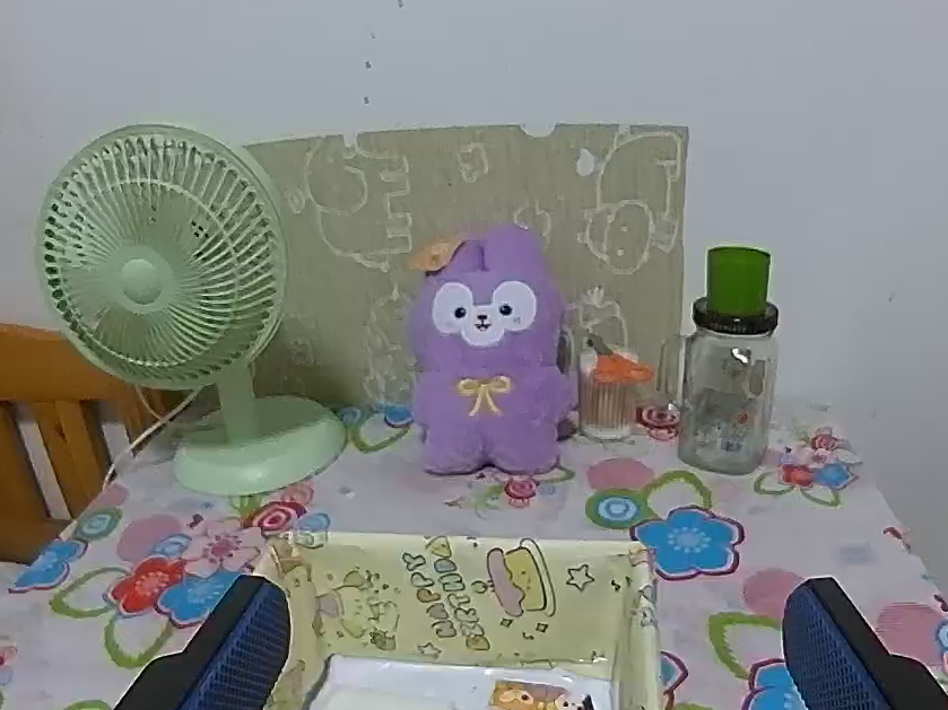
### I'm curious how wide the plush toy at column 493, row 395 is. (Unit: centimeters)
12.8 centimeters

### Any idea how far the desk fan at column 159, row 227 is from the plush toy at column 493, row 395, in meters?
0.298 meters

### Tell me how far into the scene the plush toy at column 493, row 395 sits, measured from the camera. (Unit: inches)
22.7 inches

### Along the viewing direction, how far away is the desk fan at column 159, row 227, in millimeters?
437 millimeters

